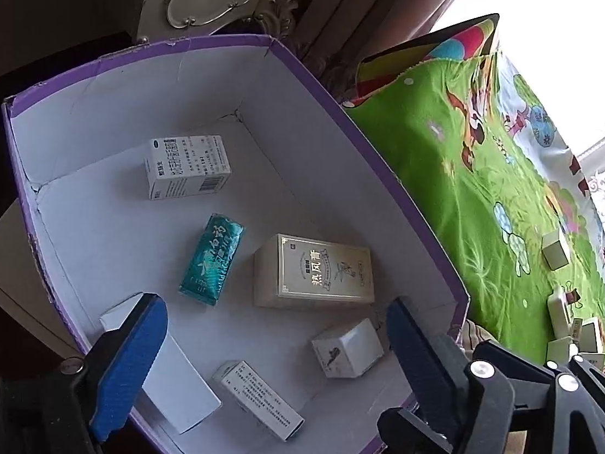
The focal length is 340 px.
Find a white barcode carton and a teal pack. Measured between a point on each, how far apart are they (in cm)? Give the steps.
White barcode carton: at (187, 166), depth ≈ 27.3 cm
Teal pack: at (211, 260), depth ≈ 26.1 cm
Gap across the image ≈ 7.9 cm
Depth gap = 27.3 − 26.1 = 1.2 cm
Straight-line distance = √(gap across the image² + depth gap²) = √(7.9² + 1.2²) = 8.0 cm
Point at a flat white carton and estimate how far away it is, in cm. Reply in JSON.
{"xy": [178, 381], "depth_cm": 17.7}
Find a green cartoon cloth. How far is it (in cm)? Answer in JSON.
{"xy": [489, 179], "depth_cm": 36.3}
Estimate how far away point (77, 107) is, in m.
0.209
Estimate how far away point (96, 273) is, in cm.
24.0
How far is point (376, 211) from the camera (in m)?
0.286
